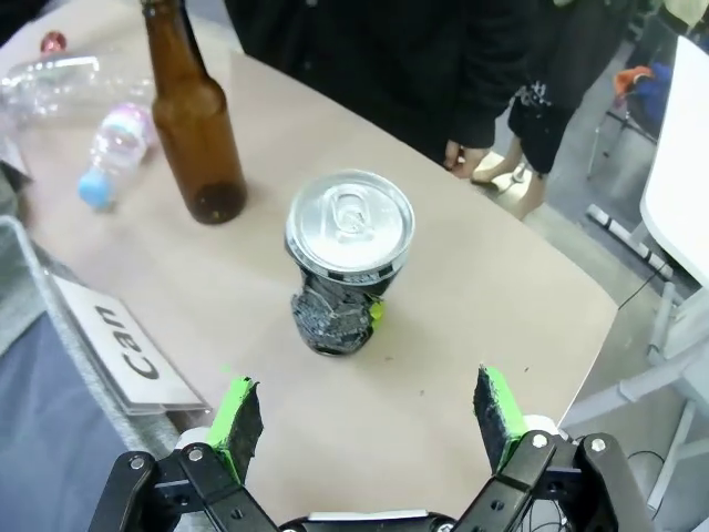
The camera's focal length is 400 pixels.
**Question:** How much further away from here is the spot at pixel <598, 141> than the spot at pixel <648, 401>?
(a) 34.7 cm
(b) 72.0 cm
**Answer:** b

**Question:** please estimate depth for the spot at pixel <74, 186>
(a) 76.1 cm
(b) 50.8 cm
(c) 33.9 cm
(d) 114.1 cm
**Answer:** c

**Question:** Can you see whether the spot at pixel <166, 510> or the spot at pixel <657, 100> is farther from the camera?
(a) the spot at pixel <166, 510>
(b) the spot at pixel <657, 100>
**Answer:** b

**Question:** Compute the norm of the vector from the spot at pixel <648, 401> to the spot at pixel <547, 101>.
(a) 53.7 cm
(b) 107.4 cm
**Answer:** b

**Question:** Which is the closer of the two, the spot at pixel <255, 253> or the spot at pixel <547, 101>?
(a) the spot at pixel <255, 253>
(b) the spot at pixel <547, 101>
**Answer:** a

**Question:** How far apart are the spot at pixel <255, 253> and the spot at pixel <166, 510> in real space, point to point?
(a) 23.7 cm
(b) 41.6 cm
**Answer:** a

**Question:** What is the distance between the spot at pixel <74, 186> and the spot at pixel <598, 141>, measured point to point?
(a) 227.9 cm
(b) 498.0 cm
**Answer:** a

